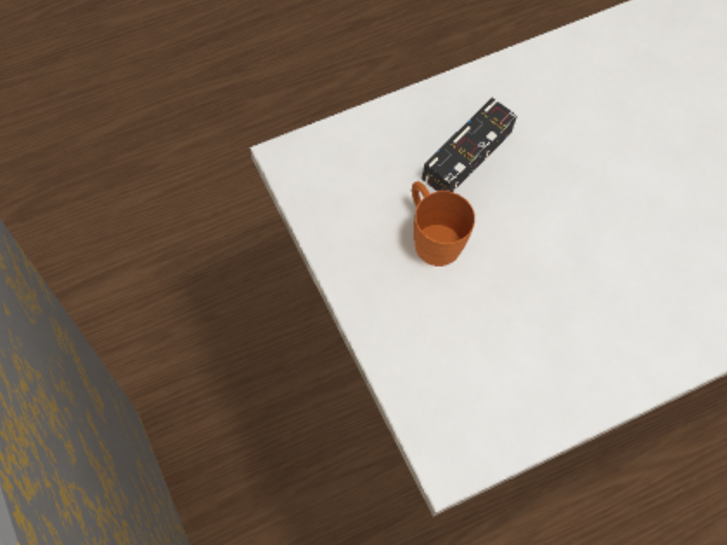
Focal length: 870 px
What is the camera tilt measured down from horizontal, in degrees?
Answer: 64
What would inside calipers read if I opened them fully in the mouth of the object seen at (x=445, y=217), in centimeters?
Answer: 7
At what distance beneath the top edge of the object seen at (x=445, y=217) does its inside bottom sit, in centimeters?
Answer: 8
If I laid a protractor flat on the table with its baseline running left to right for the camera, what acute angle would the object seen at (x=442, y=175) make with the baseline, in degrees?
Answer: 48
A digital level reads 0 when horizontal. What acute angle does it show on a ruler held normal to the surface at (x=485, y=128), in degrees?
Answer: 89
